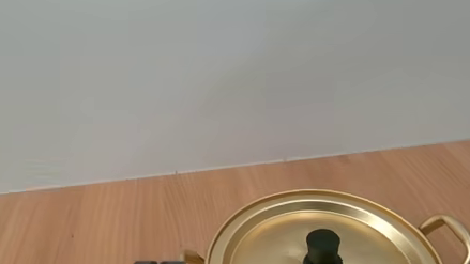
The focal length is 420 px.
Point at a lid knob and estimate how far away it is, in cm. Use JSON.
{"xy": [321, 261], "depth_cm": 28.7}
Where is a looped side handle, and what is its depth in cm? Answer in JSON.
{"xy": [438, 220], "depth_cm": 31.0}
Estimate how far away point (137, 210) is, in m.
0.480
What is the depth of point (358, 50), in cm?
44.7
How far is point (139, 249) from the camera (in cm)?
43.1
